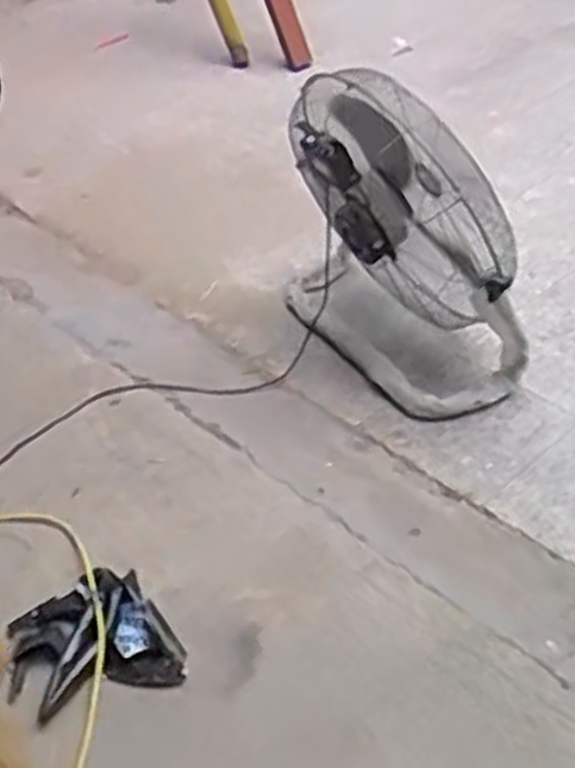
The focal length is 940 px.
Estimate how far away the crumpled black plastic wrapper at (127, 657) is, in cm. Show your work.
Edge pixels: (6, 698), (184, 645)
Actual size ≈ 26.0 cm
Apparent size = sqrt((184 - 6)^2 + (698 - 645)^2) = 186 px
Distance = focal length * actual size / apparent size = 940 * 26.0 / 186 = 131.4 cm
